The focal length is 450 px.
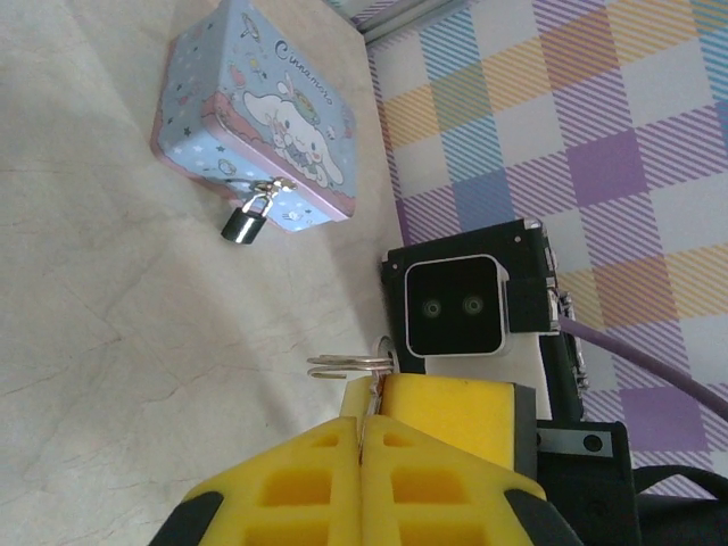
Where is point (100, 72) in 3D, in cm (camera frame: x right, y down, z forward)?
(-18.1, -14.2, 31.1)

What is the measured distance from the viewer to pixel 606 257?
2.052 feet

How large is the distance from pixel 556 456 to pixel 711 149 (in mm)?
595

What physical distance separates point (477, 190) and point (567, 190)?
0.132 metres

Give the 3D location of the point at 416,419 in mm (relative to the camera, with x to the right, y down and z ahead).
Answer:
(13, 33, 100)

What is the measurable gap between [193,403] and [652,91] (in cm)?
66.7

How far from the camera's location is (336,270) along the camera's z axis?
52.5cm

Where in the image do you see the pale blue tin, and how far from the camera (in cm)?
(256,102), 33.6 cm

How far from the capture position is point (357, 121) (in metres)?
0.652

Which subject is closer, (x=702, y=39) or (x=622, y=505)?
(x=622, y=505)

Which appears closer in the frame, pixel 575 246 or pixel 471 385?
pixel 471 385

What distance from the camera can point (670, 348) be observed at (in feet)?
1.947

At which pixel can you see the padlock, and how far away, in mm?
[241,222], 374 mm

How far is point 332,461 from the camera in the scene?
0.071 m

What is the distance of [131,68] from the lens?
33.3cm

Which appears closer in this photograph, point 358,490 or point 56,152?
point 358,490

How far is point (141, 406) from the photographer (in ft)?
0.957

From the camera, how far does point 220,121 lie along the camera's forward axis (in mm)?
300

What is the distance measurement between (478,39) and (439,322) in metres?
0.660

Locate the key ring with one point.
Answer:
[347, 364]
